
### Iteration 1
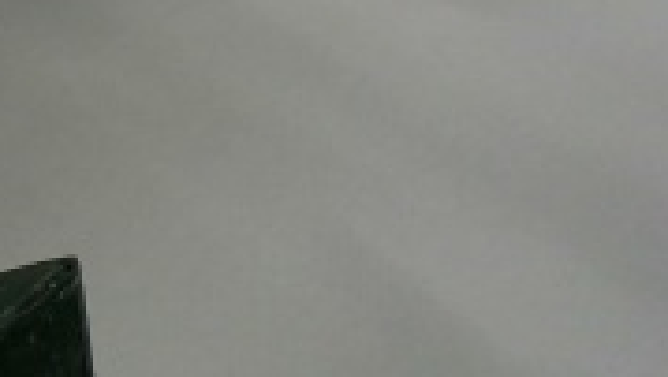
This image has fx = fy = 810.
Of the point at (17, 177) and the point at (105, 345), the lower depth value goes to the point at (105, 345).
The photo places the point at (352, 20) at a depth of 207 millimetres.
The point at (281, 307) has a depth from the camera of 162 millimetres.

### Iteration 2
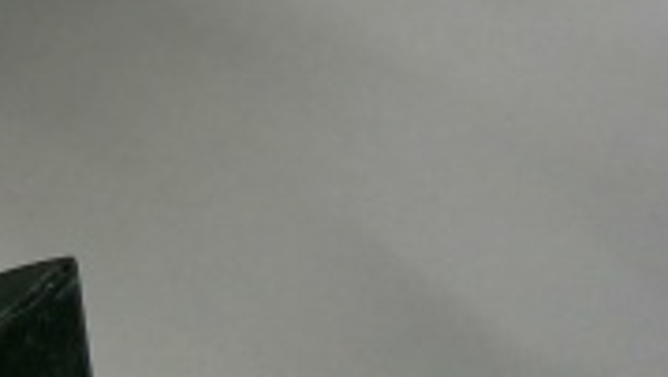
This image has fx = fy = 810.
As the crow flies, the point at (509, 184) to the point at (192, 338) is 73 millimetres.
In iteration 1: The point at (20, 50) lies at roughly 223 millimetres from the camera.
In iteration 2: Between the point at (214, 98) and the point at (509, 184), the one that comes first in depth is the point at (509, 184).
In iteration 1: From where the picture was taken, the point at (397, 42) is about 199 millimetres away.
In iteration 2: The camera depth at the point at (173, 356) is 165 millimetres.
